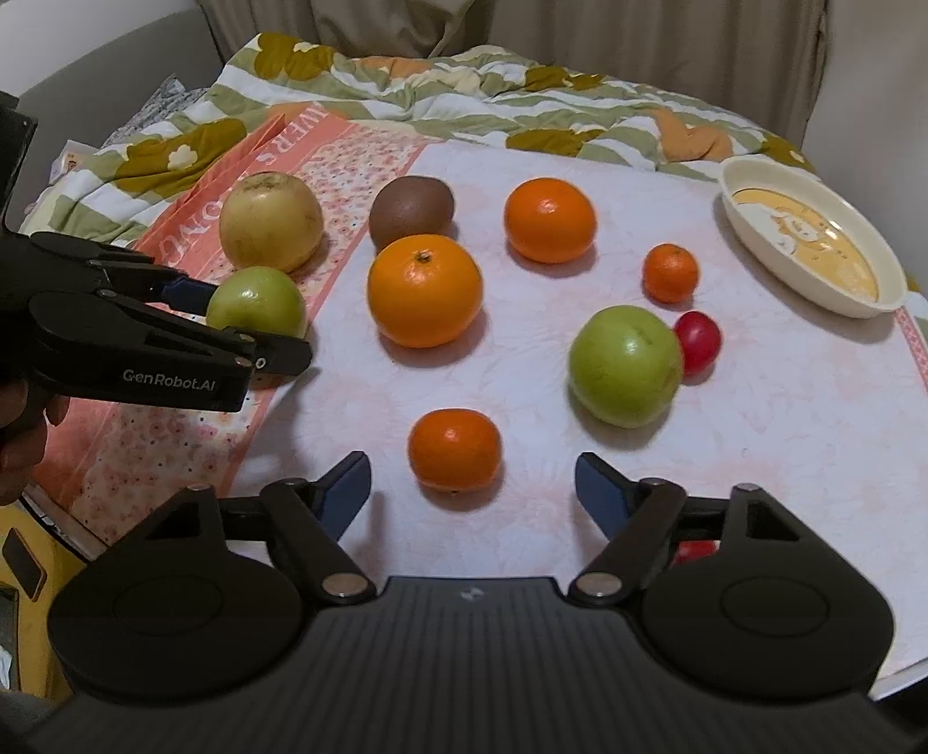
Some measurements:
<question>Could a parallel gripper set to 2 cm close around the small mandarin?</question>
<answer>no</answer>
